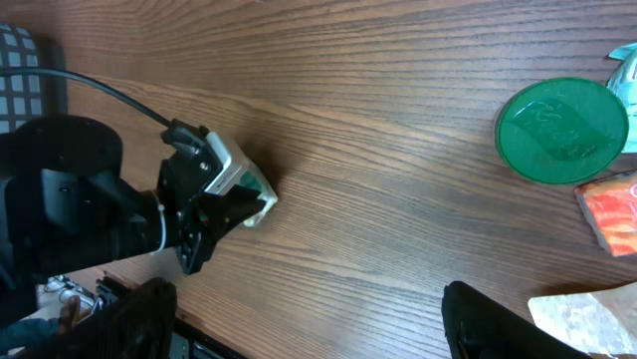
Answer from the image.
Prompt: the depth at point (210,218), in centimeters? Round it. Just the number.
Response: 29

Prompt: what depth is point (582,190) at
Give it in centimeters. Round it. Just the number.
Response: 25

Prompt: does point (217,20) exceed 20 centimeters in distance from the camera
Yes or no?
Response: Yes

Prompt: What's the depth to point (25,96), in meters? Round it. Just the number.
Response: 0.52

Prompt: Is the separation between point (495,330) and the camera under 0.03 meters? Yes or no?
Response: No

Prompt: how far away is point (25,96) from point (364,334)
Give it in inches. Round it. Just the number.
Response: 25

